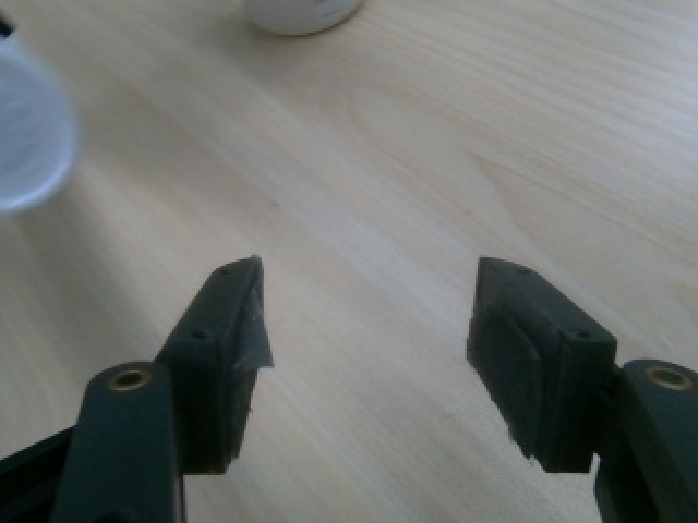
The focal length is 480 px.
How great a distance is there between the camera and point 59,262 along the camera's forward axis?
0.201 m

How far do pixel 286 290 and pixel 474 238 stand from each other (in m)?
0.073

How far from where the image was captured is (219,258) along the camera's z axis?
190mm

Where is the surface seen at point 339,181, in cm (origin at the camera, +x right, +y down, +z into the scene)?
(-0.4, -3.4, 20.1)

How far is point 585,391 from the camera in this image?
0.234 ft

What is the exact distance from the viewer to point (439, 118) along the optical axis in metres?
0.211

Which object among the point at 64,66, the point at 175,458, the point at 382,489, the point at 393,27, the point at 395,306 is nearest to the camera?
the point at 175,458

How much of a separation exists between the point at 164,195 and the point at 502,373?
0.575 feet

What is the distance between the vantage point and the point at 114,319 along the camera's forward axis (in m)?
0.183

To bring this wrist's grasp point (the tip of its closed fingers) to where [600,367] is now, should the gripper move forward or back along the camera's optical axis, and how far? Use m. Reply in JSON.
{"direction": "back", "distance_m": 0.042}

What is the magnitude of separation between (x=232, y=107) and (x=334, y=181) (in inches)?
2.96

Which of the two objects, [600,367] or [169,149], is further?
[169,149]

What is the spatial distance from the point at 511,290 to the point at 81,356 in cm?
16.3

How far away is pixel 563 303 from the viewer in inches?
3.14

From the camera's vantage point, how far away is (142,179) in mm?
219

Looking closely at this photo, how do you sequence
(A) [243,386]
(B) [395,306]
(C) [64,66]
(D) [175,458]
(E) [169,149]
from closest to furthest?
1. (D) [175,458]
2. (A) [243,386]
3. (B) [395,306]
4. (E) [169,149]
5. (C) [64,66]

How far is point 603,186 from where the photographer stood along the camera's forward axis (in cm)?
18.3

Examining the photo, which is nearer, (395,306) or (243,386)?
(243,386)

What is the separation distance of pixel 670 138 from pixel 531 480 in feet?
0.466

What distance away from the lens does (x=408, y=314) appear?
168mm

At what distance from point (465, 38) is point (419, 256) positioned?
0.413ft

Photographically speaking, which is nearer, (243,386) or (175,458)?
(175,458)

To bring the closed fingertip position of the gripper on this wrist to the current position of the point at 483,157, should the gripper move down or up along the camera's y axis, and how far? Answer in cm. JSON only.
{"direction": "up", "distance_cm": 4.9}

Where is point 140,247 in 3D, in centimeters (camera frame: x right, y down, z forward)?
(-8.9, -0.6, 19.9)

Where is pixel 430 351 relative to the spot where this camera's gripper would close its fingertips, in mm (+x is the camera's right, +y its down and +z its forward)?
(24, 24, 48)

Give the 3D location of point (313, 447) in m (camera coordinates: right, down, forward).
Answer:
(-0.011, 0.059, 0.150)

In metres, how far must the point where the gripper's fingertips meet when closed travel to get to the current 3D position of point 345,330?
0.058
